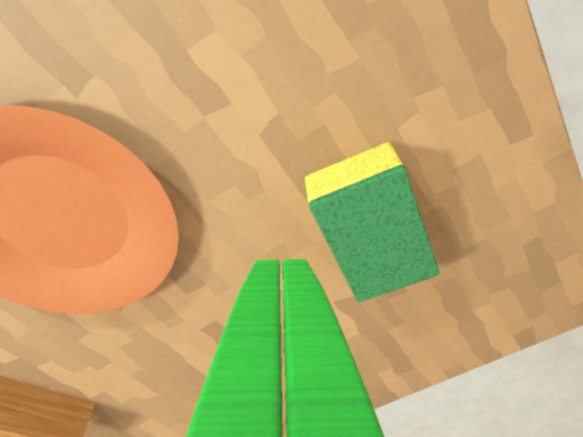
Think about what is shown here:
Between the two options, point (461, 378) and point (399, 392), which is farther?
point (461, 378)

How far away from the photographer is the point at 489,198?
0.989 feet

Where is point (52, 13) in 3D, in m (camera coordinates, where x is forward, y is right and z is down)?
(0.221, -0.124, -0.106)

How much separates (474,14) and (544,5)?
2.546 feet

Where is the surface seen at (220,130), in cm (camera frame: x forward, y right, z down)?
(26.2, -4.4, -5.4)

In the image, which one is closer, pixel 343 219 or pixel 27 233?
pixel 343 219

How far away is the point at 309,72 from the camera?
0.804 ft

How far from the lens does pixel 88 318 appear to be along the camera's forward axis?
34.8cm

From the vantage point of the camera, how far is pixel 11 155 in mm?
259

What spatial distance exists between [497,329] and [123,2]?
37.9cm

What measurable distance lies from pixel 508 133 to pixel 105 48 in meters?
0.247

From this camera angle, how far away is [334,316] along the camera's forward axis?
0.327ft

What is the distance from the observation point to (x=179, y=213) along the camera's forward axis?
29.5cm

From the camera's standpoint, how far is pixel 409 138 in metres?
0.272

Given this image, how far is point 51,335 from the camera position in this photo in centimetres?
35.8

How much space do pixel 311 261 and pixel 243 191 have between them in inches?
3.12

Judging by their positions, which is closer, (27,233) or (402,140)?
(402,140)
